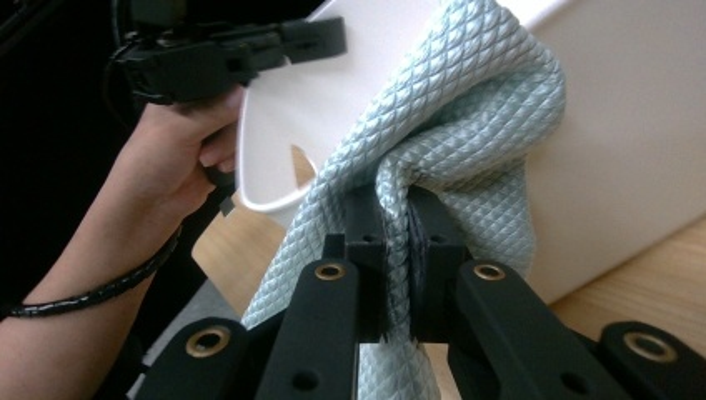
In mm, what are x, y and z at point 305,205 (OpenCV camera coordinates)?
(-12, 2, 97)

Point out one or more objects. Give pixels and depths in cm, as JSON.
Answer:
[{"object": "bunched pale blue quilted cloth", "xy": [467, 125], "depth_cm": 9.6}]

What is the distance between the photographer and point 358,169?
95 mm

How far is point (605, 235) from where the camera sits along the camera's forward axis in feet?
0.53

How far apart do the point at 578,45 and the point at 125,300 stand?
312 mm

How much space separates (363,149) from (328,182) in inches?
0.50

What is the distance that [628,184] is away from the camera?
0.14 m

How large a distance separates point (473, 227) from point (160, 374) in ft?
0.27

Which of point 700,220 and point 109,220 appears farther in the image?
point 109,220

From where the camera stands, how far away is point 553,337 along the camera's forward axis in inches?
2.15

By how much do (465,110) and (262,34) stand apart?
17.9cm

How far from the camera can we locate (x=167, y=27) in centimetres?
21.8

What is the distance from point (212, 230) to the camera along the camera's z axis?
1.654 feet

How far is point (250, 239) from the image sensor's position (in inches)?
16.73

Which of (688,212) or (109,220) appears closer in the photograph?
(688,212)

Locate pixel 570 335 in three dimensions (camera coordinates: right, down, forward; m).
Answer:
(0.033, 0.021, 0.055)

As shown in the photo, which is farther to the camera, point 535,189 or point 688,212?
point 688,212

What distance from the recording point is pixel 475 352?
2.71 inches
